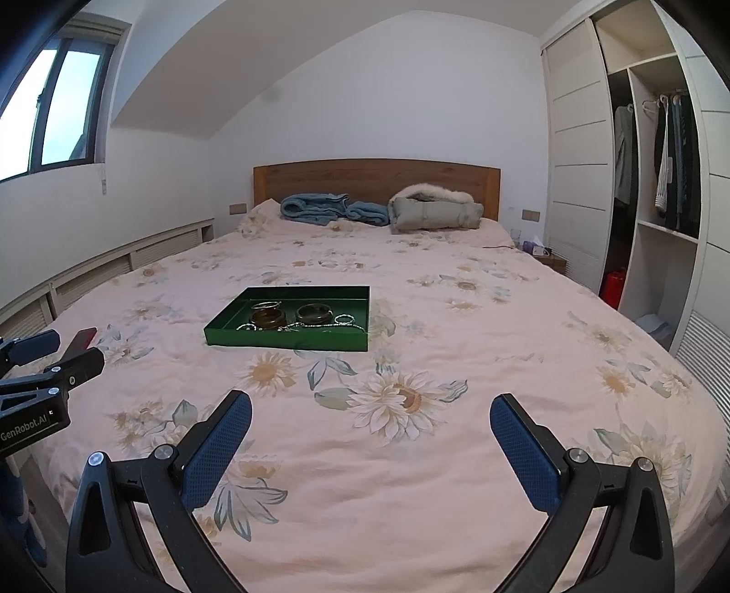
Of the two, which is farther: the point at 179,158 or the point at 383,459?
the point at 179,158

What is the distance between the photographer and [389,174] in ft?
5.96

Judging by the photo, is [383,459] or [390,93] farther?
[390,93]

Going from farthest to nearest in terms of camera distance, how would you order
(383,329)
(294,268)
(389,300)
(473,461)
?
(294,268) → (389,300) → (383,329) → (473,461)

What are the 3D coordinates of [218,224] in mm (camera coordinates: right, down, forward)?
(-1319, -751, 2093)

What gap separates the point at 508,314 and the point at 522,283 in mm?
284

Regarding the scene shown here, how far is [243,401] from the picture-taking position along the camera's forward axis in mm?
100

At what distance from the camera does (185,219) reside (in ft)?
5.62

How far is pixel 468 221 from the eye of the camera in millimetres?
1476

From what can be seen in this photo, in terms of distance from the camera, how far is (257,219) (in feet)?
5.31

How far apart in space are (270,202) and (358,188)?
63.0 cm

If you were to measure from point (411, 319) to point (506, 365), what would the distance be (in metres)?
0.21

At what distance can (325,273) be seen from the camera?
2.757 ft

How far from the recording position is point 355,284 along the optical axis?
750mm

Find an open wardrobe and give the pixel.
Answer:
(657,160)

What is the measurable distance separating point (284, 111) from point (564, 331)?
89.20 inches

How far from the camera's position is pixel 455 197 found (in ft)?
5.03

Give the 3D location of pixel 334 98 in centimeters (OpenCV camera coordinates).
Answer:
(-27.4, -158.5, 165.2)
